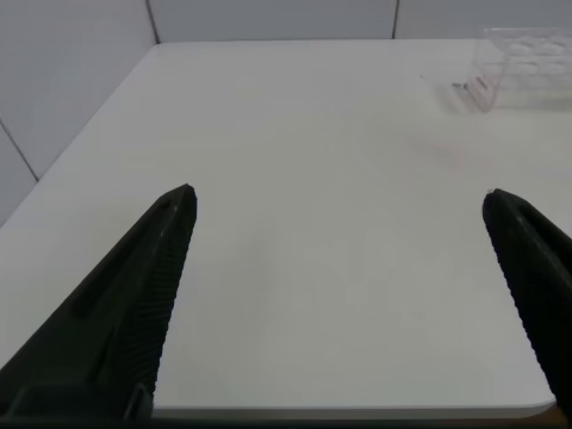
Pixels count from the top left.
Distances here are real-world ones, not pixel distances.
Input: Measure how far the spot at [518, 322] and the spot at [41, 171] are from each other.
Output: 17.1 in
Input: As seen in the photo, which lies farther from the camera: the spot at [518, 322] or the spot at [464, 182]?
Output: The spot at [464, 182]
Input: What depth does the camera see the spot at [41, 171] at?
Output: 15.2 in
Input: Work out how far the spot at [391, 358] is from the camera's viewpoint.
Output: 9.2 in
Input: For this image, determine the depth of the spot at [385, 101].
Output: 18.3 in
